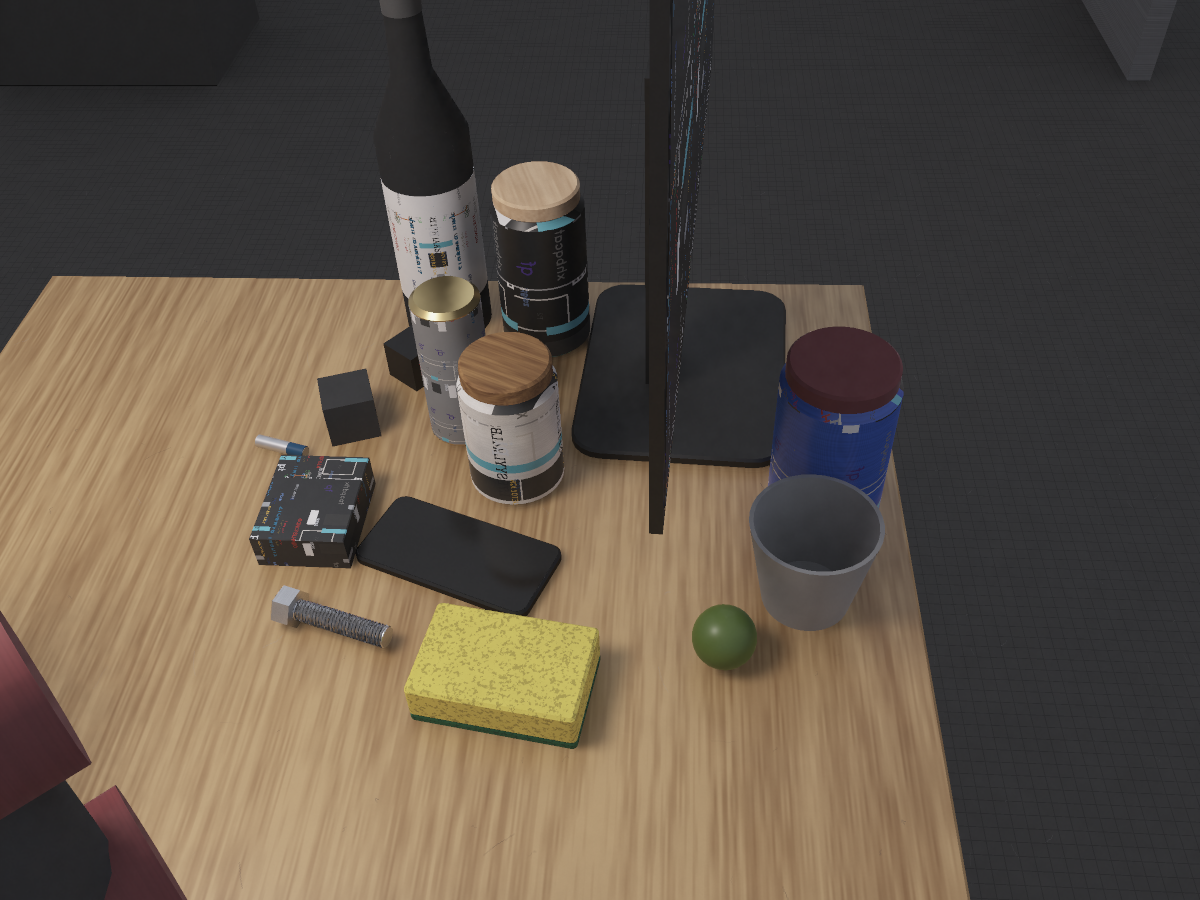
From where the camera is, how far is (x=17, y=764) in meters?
0.371

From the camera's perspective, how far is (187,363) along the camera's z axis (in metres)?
0.990

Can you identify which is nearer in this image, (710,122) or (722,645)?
(722,645)

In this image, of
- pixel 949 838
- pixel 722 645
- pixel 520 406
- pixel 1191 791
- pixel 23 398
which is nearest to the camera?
pixel 949 838

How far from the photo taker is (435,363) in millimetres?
842

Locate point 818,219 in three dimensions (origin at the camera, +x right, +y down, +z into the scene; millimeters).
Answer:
(452, -477, 2330)

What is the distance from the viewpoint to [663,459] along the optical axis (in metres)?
0.614

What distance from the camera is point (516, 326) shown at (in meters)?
0.958

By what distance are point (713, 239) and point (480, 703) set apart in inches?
67.93

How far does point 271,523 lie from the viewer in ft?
2.661

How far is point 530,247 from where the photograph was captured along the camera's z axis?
89.2 centimetres

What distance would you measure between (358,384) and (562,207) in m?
0.215

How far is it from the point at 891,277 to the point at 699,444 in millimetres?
1425

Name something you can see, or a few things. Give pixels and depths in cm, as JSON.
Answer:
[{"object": "can", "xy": [443, 344], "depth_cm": 82.7}, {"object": "block", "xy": [348, 407], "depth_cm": 88.7}]

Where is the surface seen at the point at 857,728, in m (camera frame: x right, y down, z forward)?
(0.163, 0.176, 0.713)

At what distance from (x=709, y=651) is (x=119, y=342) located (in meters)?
0.623

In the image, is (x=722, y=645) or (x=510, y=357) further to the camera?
(x=510, y=357)

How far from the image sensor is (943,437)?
6.126 feet
